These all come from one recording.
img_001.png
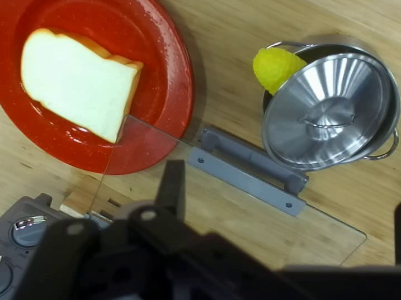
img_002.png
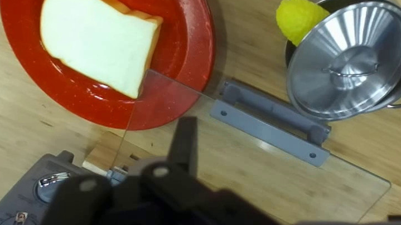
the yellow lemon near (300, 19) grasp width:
1.4 inches
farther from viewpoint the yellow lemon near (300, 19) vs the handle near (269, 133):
The handle
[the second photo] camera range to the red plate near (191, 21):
17.2 inches
